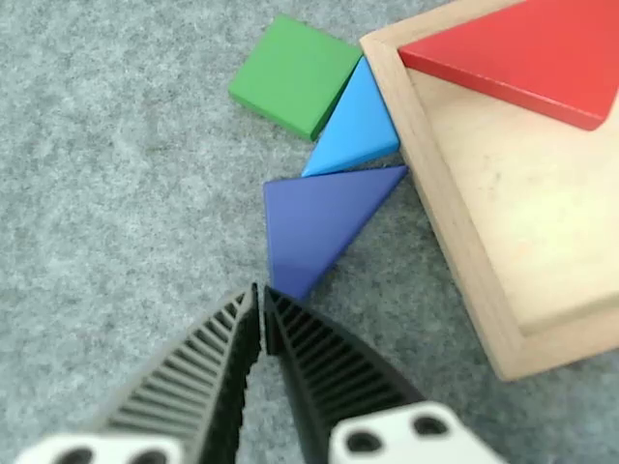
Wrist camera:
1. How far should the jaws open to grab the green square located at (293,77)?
3.5cm.
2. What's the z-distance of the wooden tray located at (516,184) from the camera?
13.9cm.
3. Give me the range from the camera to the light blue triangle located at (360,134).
14.3cm.
